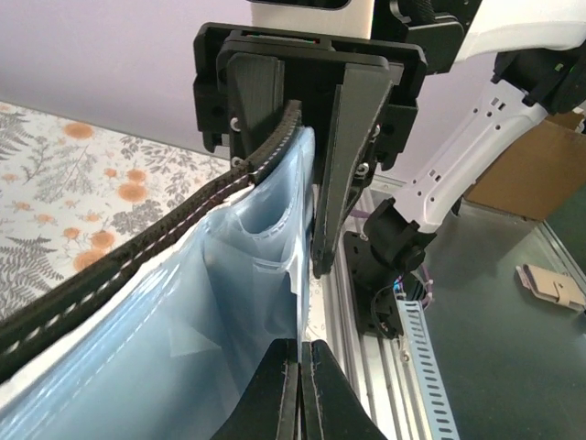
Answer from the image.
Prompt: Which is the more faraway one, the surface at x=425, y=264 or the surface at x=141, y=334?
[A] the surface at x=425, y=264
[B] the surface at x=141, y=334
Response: A

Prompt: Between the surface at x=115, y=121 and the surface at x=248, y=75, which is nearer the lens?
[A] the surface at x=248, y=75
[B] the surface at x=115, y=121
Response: A

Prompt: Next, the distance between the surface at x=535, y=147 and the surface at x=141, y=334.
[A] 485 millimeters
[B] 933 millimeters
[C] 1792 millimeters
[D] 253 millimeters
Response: B

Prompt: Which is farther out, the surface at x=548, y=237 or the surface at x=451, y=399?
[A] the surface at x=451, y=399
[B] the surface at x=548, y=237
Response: B

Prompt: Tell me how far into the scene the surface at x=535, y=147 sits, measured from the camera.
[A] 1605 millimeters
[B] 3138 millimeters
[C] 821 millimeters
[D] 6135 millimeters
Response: C

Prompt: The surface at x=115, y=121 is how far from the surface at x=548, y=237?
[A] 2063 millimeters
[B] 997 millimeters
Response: B

